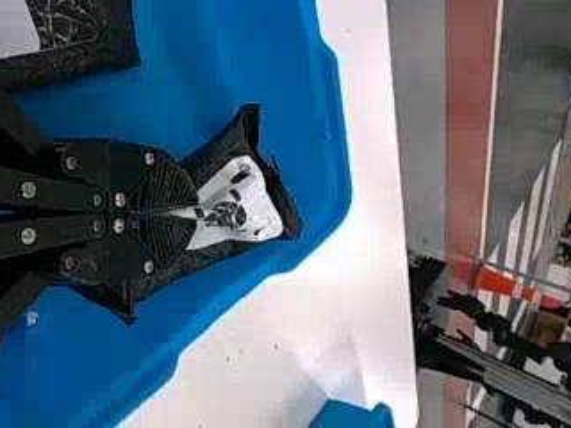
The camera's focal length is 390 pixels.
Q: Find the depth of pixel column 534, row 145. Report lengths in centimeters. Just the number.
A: 435.5
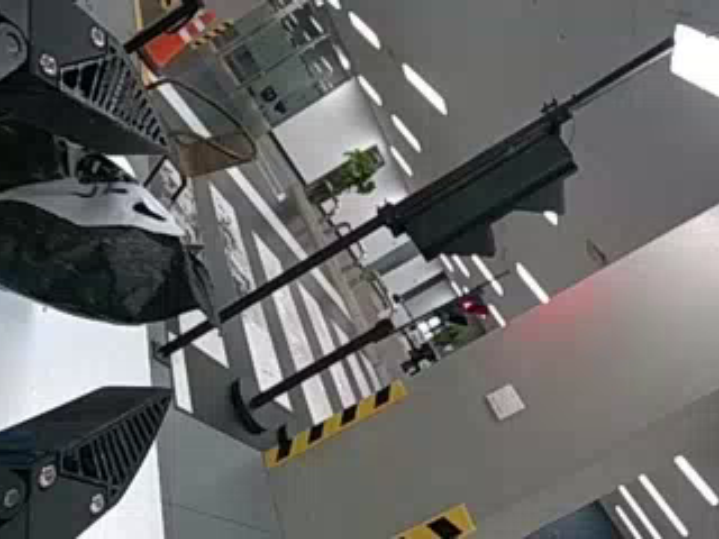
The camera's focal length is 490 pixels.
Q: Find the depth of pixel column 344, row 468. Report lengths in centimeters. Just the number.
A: 226.3
